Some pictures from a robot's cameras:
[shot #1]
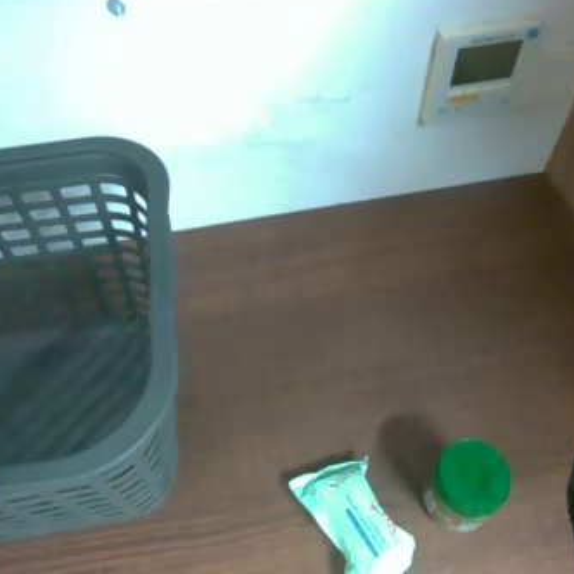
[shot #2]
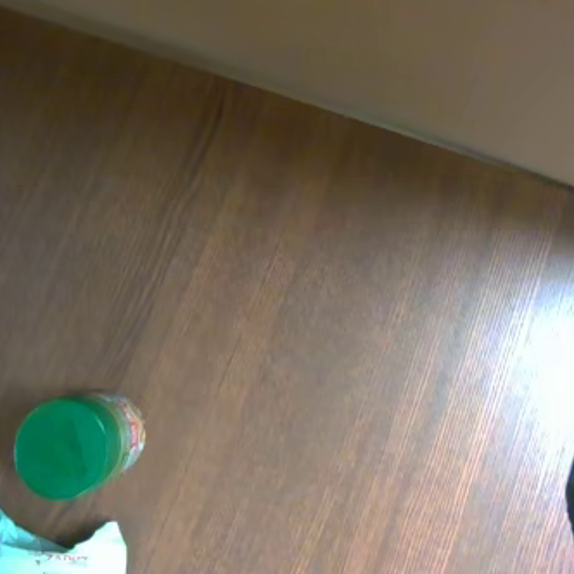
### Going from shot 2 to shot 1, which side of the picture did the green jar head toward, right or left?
Right

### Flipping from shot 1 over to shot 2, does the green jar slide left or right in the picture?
Left

